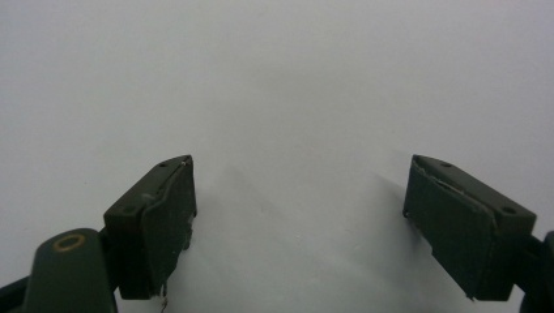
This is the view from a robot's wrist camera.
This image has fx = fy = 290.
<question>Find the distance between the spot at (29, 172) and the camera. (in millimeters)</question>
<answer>125 millimeters</answer>
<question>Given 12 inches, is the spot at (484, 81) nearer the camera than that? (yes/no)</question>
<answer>Yes</answer>
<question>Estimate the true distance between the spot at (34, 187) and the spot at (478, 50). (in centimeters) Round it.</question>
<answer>24 centimeters</answer>
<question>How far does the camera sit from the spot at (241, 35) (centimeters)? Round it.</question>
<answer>17 centimeters</answer>
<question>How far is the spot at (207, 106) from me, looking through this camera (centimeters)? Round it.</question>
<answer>15 centimeters</answer>
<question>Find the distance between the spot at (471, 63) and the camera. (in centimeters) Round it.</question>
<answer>16 centimeters</answer>
